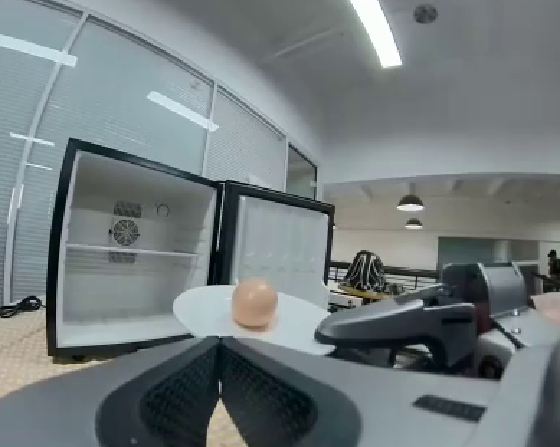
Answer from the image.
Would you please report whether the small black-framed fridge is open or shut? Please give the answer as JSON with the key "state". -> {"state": "open"}
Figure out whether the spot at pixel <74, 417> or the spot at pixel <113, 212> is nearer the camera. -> The spot at pixel <74, 417>.
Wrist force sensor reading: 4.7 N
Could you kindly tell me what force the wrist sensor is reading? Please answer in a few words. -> 4.7 N
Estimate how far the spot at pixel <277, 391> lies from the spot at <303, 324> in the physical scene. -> 11.9 centimeters.
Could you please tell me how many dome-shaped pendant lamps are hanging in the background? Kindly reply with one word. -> Two
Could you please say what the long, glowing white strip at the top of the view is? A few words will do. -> A ceiling light
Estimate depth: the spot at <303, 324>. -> 18.4 centimeters.
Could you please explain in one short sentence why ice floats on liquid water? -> Ice floats because it is less dense than liquid water.
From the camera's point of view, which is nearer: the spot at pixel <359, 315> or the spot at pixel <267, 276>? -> The spot at pixel <359, 315>.
